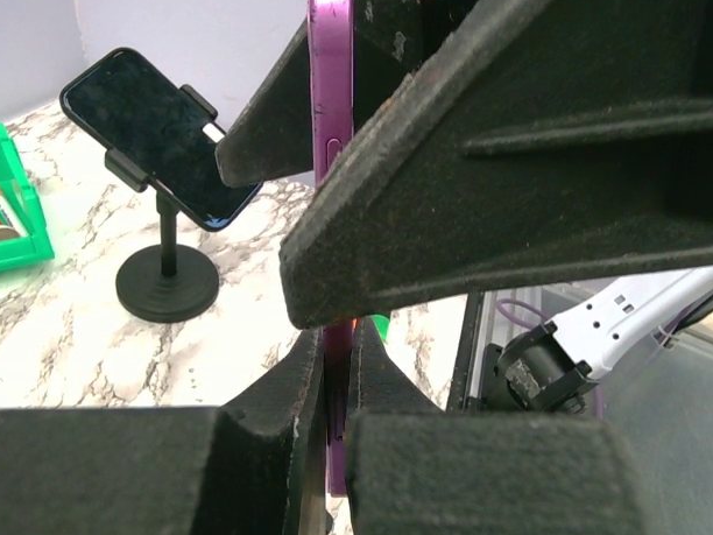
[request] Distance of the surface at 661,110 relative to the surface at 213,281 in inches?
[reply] 20.8 inches.
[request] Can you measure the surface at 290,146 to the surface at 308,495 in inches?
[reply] 4.4 inches.
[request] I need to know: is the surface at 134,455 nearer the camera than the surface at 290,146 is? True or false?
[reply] True.
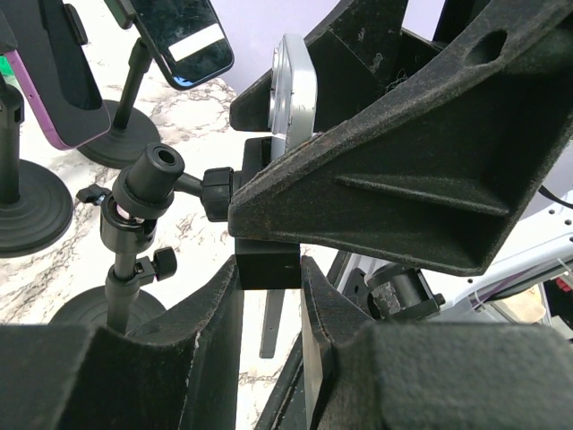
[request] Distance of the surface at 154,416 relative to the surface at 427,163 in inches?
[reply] 3.4 inches.
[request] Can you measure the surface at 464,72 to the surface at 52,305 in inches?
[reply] 14.9 inches.
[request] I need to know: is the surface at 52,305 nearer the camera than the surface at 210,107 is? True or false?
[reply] True.
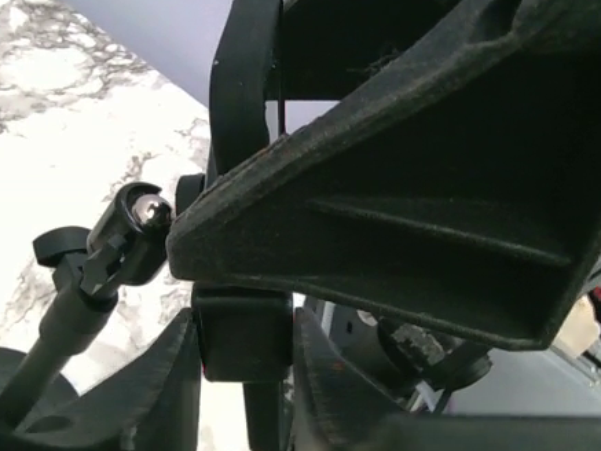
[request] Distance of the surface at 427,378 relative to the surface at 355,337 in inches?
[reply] 4.5 inches.
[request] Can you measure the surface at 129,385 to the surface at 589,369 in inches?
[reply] 37.1 inches.
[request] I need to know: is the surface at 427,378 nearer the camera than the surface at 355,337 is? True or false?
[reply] True.
